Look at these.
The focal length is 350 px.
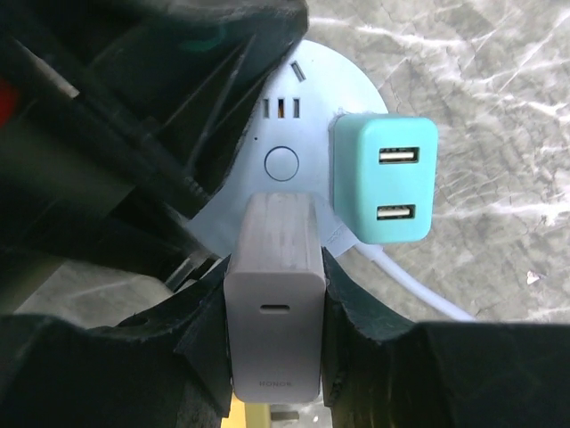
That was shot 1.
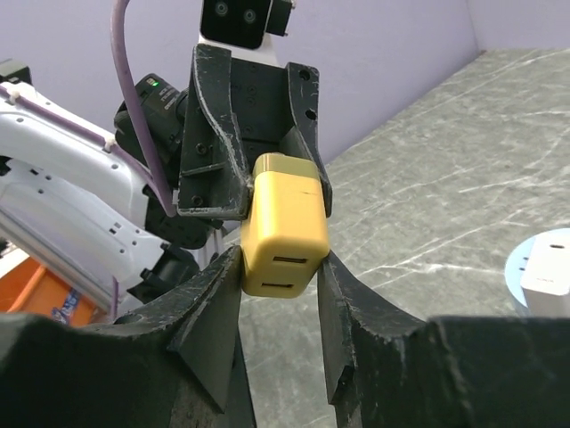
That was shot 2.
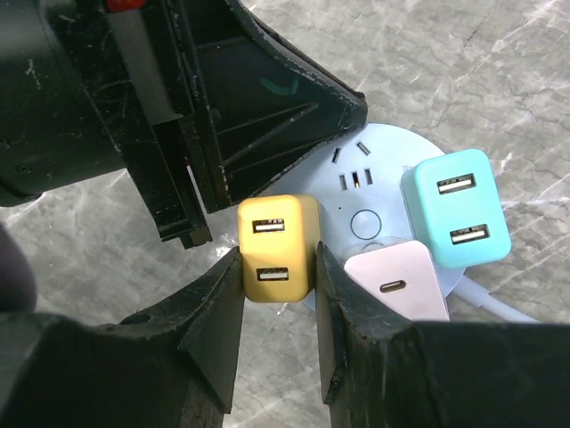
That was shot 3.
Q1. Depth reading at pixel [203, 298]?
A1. 9.0 centimeters.

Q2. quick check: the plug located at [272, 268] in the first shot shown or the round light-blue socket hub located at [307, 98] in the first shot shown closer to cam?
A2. The plug.

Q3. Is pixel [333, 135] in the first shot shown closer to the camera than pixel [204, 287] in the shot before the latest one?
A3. No.

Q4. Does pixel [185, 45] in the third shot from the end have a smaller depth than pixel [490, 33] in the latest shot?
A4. Yes.

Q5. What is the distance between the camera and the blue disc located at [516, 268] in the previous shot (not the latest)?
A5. 32.1 centimeters.

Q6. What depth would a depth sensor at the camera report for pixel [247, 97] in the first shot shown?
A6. 11.1 centimeters.

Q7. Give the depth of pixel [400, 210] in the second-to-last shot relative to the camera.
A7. 51.3 centimeters.

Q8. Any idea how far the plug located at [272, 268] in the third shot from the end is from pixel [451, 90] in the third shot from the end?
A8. 12.4 centimeters.

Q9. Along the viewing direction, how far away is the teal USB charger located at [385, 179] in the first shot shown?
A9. 12.3 centimeters.

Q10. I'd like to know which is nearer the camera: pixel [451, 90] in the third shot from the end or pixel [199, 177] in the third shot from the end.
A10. Pixel [199, 177] in the third shot from the end.

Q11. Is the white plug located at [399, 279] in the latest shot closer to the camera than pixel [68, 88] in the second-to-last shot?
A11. Yes.

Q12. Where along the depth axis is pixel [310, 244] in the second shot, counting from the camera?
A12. 12.4 centimeters.

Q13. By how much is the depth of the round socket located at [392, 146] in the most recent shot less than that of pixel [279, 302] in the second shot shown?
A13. 34.1 centimeters.

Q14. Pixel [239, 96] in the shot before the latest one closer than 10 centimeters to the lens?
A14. No.

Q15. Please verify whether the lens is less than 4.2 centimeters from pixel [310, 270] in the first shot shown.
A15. No.

